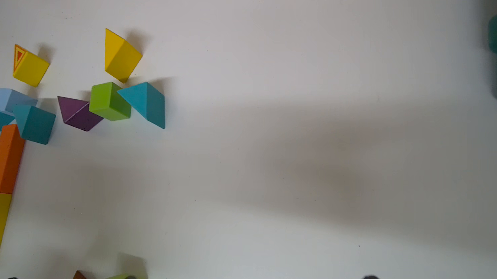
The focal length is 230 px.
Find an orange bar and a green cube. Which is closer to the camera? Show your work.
Orange bar: at (2, 177), depth ≈ 29.4 cm
Green cube: at (109, 106), depth ≈ 24.8 cm
Depths: 24.8 < 29.4
Answer: green cube
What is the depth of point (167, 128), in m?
0.254
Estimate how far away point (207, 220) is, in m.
0.220
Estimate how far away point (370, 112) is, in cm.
20.0
